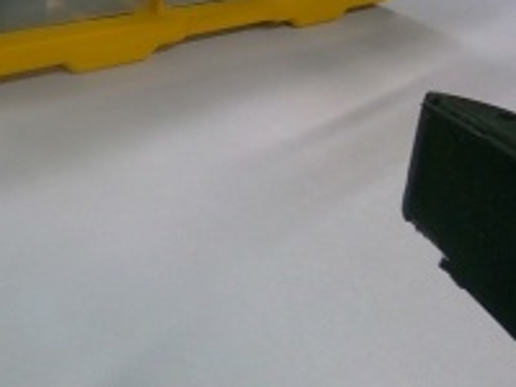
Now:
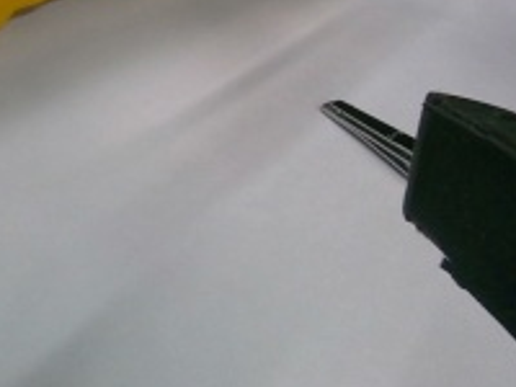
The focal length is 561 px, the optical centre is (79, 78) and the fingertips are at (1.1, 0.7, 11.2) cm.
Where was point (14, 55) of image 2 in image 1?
[160, 80]
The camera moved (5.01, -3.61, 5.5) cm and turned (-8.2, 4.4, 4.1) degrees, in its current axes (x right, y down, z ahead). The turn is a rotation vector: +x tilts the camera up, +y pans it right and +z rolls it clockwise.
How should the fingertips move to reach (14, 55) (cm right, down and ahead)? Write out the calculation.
Same point in image 1: (160, 80)
Lens distortion: small
Corrected for the turn = (160, 80) rotated by (8.2, -4.4, -4.1) degrees = (114, -5)
Shift in x = 114 - 14 = 100 px
Pixels from centre = 114 - 79 = 35 px
Depth = (focal length × move right - pixels from centre × move ahead) / shift = (561 × 5.01 - 35 × 5.5) / 100 = (2810.61 - 192.5) / 100 = 2618.11 / 100 = 26.2 cm
Right of the camera = (x - centre x) × depth / focal length = (14 - 79) × 26.2 / 561 = -3.0 cm
Down from the camera = (y - centre y) × depth / focal length = (55 - 78) × 26.2 / 561 = -1.1 cm
Offset = (right, down, depth) - fingertips = (-3.0, -1.1, 26.2) - (1.1, 0.7, 11.2) = (-4.1, -1.8, 15.0) cm
If I closed now, would that point be between the fingertips? no
